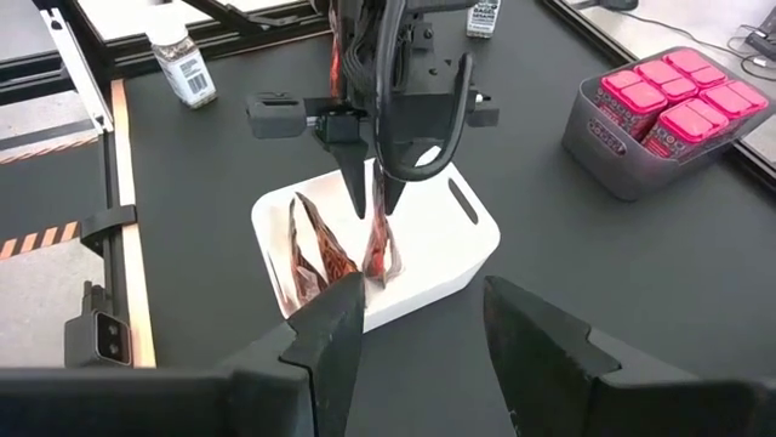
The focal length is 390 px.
Q1. Euclidean distance, fingertips → the grey bin at (608, 152), in cm? No need to be exact. Answer in JSON.
A1. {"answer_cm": 42}

